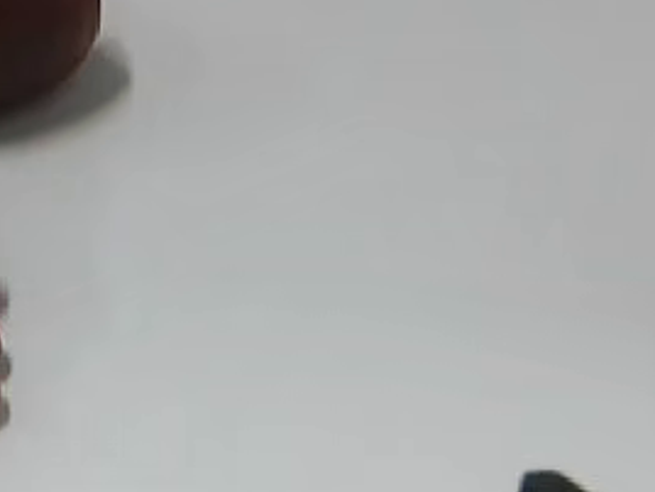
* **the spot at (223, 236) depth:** 471 mm.
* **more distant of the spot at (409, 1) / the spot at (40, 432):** The spot at (409, 1).
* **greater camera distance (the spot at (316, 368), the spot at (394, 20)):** The spot at (394, 20).
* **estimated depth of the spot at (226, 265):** 460 mm.
